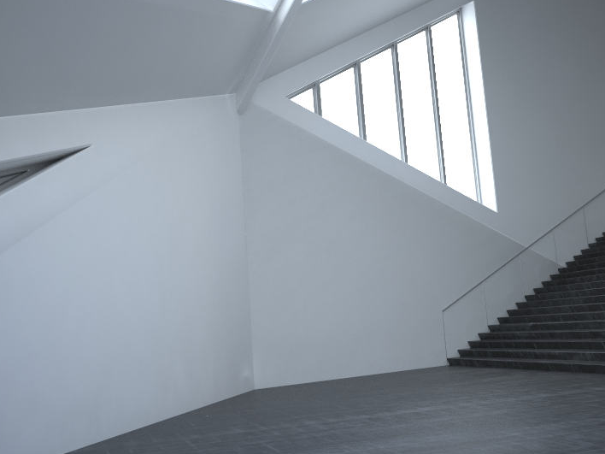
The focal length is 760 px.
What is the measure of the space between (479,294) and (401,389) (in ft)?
22.2

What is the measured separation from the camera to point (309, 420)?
9.60 m

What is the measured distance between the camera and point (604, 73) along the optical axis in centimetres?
2343

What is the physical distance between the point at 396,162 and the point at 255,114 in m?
3.91

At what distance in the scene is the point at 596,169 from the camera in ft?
73.6

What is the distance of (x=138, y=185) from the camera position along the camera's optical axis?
10697 mm

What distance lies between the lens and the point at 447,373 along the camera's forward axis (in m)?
15.5

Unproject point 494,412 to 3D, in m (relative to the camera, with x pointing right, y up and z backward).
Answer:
(2.28, -2.20, -9.04)

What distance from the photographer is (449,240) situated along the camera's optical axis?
60.9 ft

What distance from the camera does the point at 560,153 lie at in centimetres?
2156

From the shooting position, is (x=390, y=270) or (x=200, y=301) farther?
(x=390, y=270)

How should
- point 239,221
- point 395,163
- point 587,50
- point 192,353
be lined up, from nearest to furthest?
point 192,353
point 239,221
point 395,163
point 587,50

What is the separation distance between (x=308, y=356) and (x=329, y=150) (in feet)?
15.0

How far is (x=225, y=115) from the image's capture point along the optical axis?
14.8 meters

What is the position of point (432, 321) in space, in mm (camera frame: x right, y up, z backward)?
(3069, -2210, -17870)

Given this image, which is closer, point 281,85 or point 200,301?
point 200,301

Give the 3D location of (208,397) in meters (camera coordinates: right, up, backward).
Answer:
(-1.54, -2.81, -12.58)

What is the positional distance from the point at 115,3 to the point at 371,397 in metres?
6.83

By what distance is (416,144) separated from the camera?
1926 cm

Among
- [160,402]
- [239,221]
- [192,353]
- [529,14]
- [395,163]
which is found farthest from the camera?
[529,14]

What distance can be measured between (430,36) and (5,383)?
15.5m

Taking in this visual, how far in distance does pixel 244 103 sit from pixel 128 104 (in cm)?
465

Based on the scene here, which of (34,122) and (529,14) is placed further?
(529,14)
